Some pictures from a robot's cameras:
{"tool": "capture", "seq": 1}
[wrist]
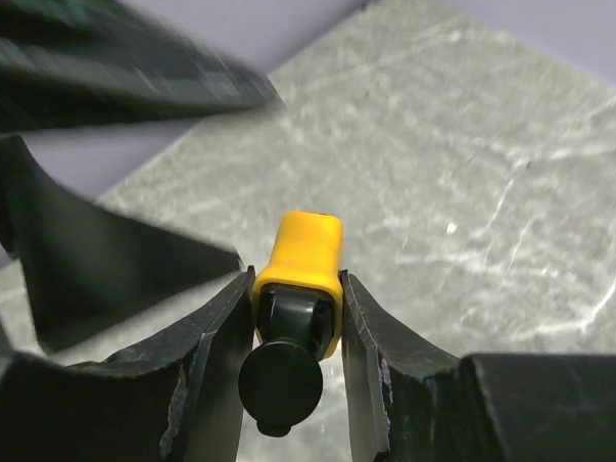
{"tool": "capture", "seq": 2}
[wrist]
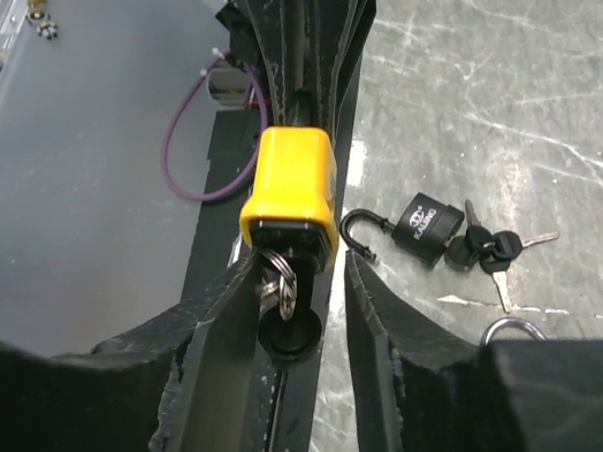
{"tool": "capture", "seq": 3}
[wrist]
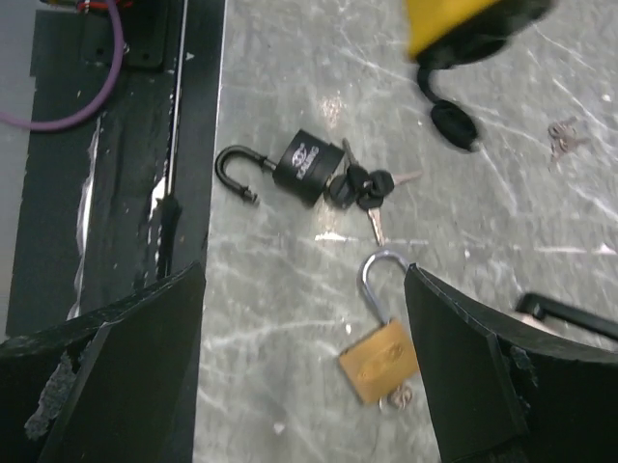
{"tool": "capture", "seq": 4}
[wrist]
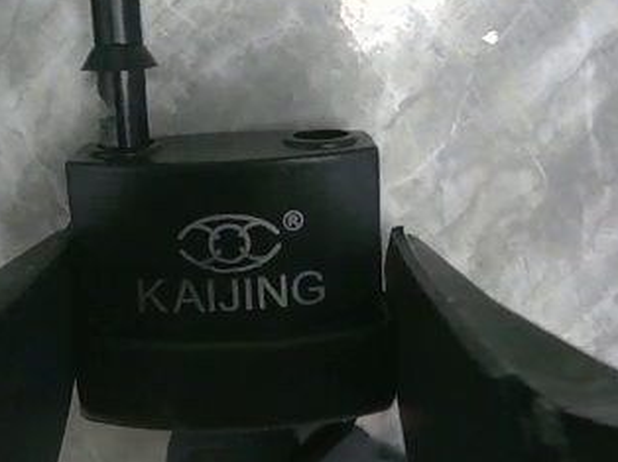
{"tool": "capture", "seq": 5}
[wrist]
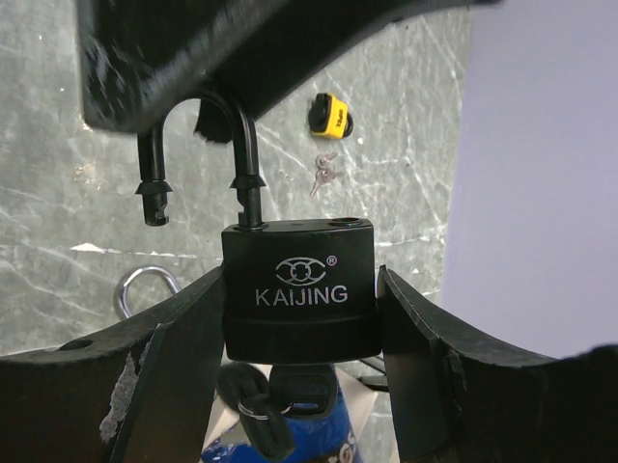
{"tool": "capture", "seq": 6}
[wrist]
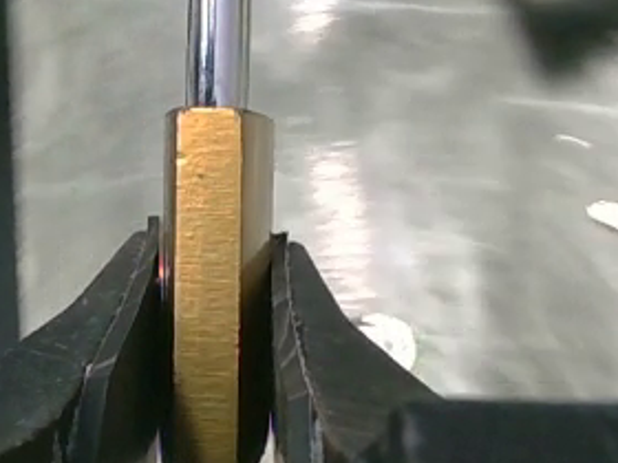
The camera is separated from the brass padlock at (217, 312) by 11 cm.
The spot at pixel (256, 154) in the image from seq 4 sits 13 cm from the camera.
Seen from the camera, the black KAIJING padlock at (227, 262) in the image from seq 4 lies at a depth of 13 cm.
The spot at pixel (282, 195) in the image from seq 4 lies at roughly 13 cm from the camera.
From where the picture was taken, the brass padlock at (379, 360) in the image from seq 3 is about 34 cm away.
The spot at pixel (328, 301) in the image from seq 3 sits 36 cm from the camera.
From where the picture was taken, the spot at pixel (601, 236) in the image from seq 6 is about 26 cm away.
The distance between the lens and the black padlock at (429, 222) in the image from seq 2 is 41 cm.
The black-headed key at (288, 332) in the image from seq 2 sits 15 cm from the camera.
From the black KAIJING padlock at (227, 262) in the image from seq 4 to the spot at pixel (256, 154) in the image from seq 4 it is 2 cm.
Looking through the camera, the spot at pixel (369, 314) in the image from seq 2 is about 9 cm away.
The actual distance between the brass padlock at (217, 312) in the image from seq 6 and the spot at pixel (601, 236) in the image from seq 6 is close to 18 cm.
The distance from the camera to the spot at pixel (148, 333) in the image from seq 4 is 13 cm.
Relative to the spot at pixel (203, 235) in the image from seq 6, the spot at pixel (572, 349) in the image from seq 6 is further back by 15 cm.
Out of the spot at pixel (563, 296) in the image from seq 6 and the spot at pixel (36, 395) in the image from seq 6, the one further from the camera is the spot at pixel (563, 296) in the image from seq 6.
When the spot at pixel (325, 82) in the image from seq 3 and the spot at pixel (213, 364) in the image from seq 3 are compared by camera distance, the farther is the spot at pixel (325, 82) in the image from seq 3.
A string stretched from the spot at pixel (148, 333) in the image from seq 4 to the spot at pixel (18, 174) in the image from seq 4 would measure 4 cm.
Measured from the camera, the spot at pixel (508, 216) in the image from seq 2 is 42 cm away.
